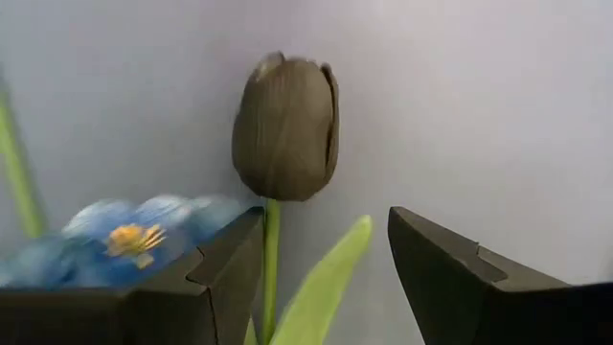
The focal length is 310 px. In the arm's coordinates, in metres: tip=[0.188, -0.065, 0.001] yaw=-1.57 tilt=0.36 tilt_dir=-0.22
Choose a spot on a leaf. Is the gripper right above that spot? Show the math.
Leaf: pixel (329, 273)
Where the gripper would land: (327, 214)
Error right in the picture ≈ 0.000 m
Error up in the picture ≈ -0.023 m
Picture right, in the arm's axes = (cos(yaw), sin(yaw)) = (cos(-1.57), sin(-1.57)) = (0.001, -1.000)
Picture up, in the arm's axes = (-sin(yaw), cos(yaw)) = (1.000, 0.001)
Move = error right · picture right + error up · picture up = 0.000 · (0.001, -1.000) + (-0.023) · (1.000, 0.001) = (-0.023, 0.000) m
New position = tip + move = (0.188, -0.065) + (-0.023, 0.000) = (0.165, -0.065) m
Length of the move = √((-0.023)² + 0.000²) = 0.023 m
Lined up (within 0.02 m)? 0.023 ≥ 0.02, so no
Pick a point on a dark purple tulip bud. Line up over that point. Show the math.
Dark purple tulip bud: pixel (285, 125)
Where the gripper would land: (327, 214)
Error right in the picture ≈ -0.017 m
Error up in the picture ≈ 0.031 m
Picture right, in the arm's axes = (cos(yaw), sin(yaw)) = (cos(-1.57), sin(-1.57)) = (0.001, -1.000)
Picture up, in the arm's axes = (-sin(yaw), cos(yaw)) = (1.000, 0.001)
Move = error right · picture right + error up · picture up = -0.017 · (0.001, -1.000) + 0.031 · (1.000, 0.001) = (0.031, 0.017) m
New position = tip + move = (0.188, -0.065) + (0.031, 0.017) = (0.219, -0.048) m
Length of the move = √(0.031² + 0.017²) = 0.035 m
Already lined up (within 0.02 m)? 0.035 ≥ 0.02, so no
